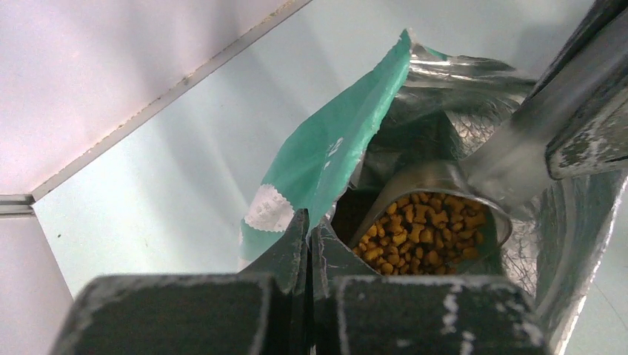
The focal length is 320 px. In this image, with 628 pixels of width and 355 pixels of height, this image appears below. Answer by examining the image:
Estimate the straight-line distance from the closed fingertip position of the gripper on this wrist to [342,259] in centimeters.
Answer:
6.3

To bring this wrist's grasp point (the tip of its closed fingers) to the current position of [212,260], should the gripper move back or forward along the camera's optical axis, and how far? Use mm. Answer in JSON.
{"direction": "forward", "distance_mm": 331}

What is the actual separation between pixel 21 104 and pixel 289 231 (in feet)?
1.56

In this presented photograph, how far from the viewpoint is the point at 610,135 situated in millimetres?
93

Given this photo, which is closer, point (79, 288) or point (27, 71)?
point (27, 71)

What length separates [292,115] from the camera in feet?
1.55

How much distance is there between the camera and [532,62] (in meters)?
0.41

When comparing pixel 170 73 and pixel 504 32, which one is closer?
pixel 504 32

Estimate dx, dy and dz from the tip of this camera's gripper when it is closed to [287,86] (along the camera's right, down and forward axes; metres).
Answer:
(-0.040, -0.156, 0.327)

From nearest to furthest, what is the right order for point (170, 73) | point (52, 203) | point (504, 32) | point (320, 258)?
point (320, 258) → point (504, 32) → point (170, 73) → point (52, 203)

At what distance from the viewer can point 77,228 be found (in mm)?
530

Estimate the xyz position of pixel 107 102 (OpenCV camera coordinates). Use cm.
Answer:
(-31.4, -11.5, 47.6)

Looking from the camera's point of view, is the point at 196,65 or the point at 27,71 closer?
the point at 27,71

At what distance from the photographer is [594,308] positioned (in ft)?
1.25

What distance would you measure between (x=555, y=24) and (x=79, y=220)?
0.77 meters

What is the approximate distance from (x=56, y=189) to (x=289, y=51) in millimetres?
464

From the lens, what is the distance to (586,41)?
0.344ft

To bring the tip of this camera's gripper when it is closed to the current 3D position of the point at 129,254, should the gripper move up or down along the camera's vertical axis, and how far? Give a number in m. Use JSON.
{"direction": "down", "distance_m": 0.104}

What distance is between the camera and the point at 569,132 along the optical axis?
9.7 centimetres

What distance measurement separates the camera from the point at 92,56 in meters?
0.39

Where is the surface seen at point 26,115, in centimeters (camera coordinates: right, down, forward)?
(-38.5, -8.3, 41.8)

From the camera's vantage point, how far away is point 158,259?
498mm

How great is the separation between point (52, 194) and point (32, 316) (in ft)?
0.64

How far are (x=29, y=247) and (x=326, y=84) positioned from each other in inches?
22.62

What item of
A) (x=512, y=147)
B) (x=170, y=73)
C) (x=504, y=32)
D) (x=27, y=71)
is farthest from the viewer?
(x=170, y=73)

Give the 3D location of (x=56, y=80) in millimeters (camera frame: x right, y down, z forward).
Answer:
(-327, -123, 397)

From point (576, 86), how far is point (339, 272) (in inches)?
3.92
